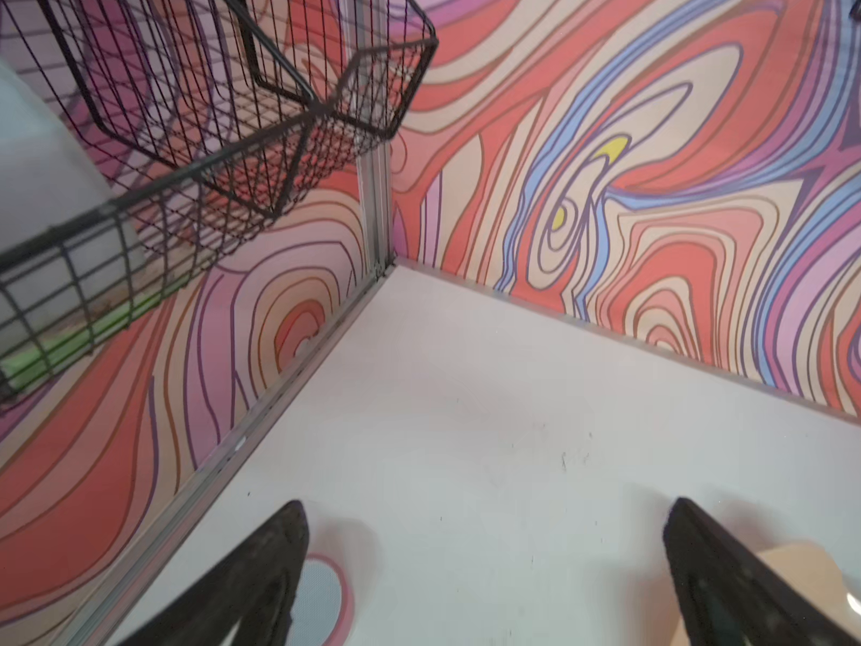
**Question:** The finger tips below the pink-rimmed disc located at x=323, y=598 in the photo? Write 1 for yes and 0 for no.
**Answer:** 0

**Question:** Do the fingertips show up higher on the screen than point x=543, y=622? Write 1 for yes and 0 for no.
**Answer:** 1

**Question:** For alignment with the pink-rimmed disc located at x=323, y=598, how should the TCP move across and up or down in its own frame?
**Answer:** left: 4.3 inches; down: 7.4 inches

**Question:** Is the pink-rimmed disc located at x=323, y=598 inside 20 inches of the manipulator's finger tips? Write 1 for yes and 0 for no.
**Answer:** 1

